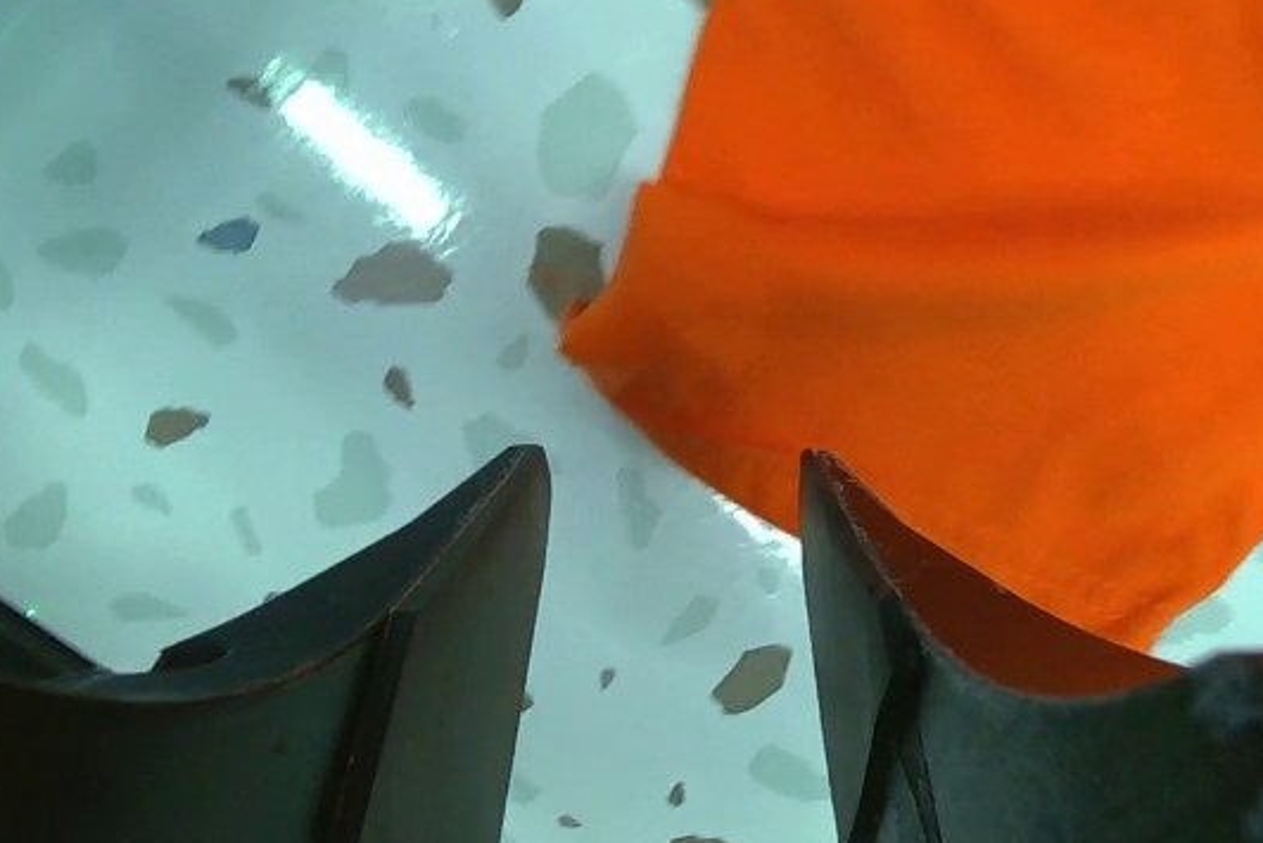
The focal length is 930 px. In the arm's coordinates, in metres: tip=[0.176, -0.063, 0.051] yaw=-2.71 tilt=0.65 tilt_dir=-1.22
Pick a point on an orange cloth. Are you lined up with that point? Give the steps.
Orange cloth: at (1055, 203)
Going straight down, the gripper lands at: (665, 405)
Offset right in the picture ≈ 0.077 m
Offset up in the picture ≈ 0.041 m
Picture right, in the arm's axes = (cos(yaw), sin(yaw)) = (cos(-2.71), sin(-2.71)) = (-0.908, -0.418)
Picture up, in the arm's axes = (-sin(yaw), cos(yaw)) = (0.418, -0.908)
Move = offset right × picture right + offset up × picture up = 0.077 × (-0.908, -0.418) + 0.041 × (0.418, -0.908) = (-0.053, -0.069) m
Goal = tip + move = (0.176, -0.063) + (-0.053, -0.069) = (0.123, -0.132) m
Length of the move = √((-0.053)² + (-0.069)²) = 0.087 m
Lined up (within 0.02 m)? 0.087 ≥ 0.02, so no
